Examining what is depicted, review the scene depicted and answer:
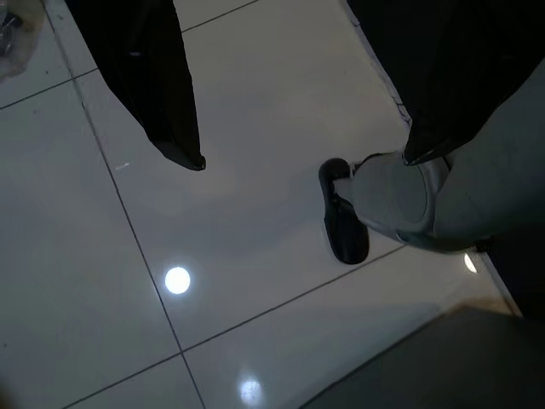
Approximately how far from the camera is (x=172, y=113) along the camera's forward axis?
0.264 feet

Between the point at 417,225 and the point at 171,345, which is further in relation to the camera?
the point at 171,345

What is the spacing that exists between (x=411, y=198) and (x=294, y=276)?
0.362m

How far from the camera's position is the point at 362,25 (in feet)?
2.142

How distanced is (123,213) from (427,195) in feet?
1.701

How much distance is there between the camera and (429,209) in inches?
9.15

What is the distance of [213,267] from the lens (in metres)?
0.589

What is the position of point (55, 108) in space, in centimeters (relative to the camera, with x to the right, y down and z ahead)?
(-39.3, -18.4, 60.5)

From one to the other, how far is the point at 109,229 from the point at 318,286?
379 millimetres

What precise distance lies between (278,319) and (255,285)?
69 mm

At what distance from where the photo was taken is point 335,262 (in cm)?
59.3

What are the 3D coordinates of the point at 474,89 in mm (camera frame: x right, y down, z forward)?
(45, -27, 75)

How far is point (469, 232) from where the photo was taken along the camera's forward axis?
0.212 m

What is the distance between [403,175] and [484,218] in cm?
7.9

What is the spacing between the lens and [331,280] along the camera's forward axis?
589 mm

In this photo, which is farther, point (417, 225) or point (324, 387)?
point (324, 387)

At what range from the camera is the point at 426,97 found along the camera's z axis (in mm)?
94

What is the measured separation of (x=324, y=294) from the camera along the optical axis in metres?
0.584

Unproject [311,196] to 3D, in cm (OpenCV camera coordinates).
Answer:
(6.9, -2.5, 60.9)

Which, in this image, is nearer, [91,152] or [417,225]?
[417,225]

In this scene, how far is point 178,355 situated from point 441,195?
50.8 centimetres
